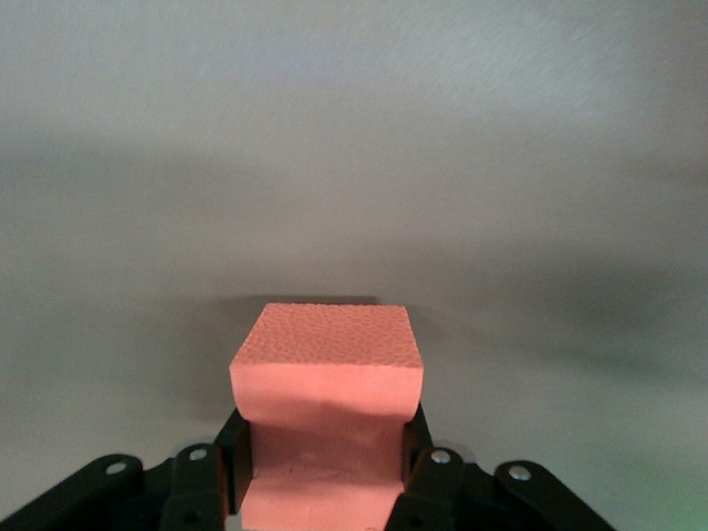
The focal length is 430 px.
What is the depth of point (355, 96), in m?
0.169
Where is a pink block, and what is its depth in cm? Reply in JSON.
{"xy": [328, 375], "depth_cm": 13.1}
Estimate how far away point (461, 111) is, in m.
0.173
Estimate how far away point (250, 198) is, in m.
0.181
